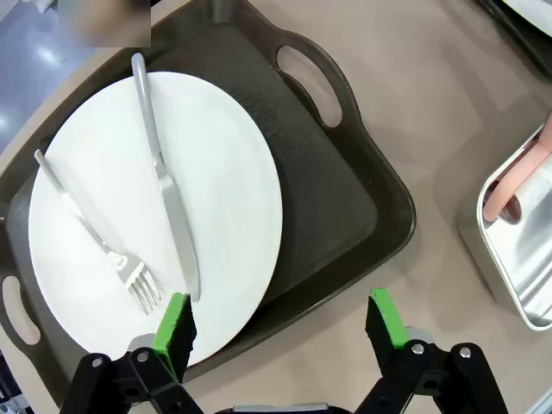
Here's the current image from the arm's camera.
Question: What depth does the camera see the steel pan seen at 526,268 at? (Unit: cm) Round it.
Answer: 21 centimeters.

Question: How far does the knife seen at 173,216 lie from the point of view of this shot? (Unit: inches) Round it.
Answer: 9 inches.

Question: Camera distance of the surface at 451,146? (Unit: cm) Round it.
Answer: 23 centimeters.

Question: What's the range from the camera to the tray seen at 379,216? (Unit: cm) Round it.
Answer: 23 centimeters.

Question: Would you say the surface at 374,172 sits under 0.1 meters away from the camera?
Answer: No.

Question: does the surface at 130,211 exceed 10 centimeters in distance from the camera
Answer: Yes.

